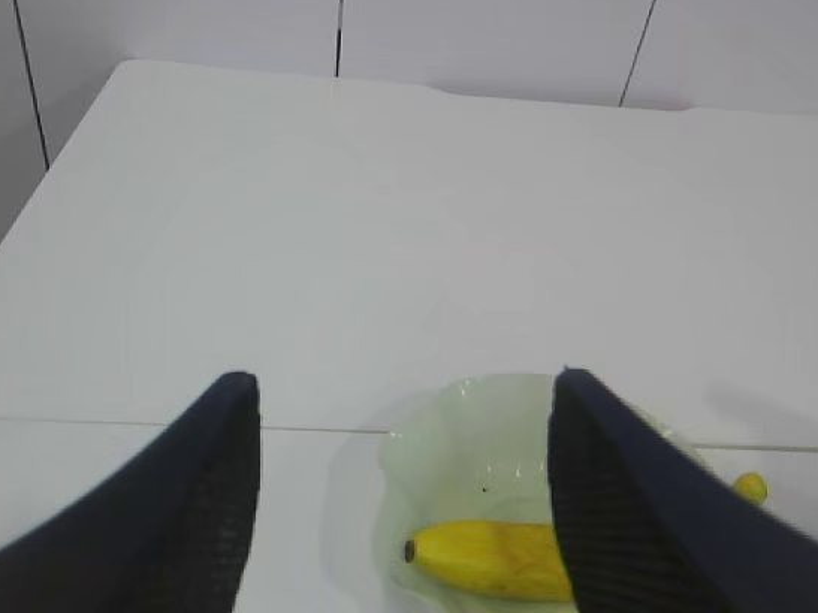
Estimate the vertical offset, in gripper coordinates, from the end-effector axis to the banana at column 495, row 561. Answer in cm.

Down by 24.2 cm

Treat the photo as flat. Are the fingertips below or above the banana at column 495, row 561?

Above

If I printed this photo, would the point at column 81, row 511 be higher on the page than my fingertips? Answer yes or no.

No

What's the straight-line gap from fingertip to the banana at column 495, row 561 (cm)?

32.6 cm

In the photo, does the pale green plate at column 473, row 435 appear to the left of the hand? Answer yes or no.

No

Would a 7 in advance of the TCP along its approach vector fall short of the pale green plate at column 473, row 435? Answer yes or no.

Yes

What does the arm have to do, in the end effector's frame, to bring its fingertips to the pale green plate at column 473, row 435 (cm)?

Right by 4.9 cm, down by 22.7 cm and forward by 30.1 cm

